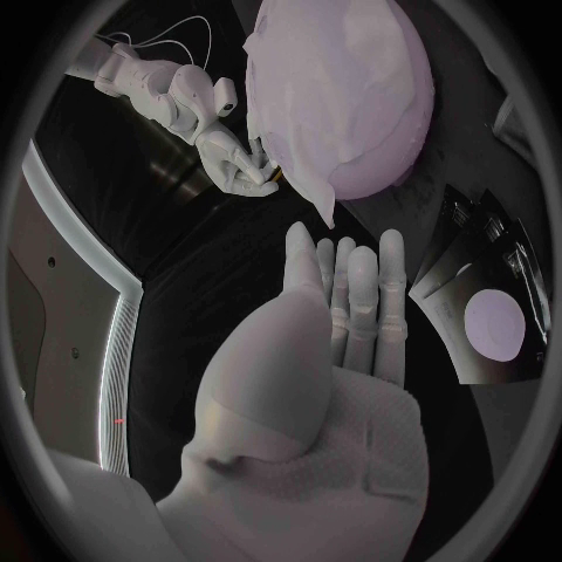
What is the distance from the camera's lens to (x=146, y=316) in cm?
102.1

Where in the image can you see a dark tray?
(479, 362)

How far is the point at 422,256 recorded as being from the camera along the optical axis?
0.577 feet

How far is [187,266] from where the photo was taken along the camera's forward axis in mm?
1030

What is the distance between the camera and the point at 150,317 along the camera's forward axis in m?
0.994

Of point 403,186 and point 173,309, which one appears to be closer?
point 403,186

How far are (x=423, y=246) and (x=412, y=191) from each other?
64 mm

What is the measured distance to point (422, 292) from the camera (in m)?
0.181

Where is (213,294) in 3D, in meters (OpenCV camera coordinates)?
(-0.383, 0.047, 0.821)

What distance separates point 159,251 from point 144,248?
0.488 feet

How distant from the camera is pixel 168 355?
0.778 meters

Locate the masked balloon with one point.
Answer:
[345, 95]

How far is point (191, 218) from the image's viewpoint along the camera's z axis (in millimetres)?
1151

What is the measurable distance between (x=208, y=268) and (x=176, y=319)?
342 millimetres

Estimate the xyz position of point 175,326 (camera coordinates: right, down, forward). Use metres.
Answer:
(-0.682, 0.213, 0.850)

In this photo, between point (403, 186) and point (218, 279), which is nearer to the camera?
point (403, 186)

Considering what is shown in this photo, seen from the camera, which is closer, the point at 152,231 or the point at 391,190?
the point at 391,190

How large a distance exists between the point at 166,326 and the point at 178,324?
5.58 inches

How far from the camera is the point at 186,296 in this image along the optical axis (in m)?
0.906
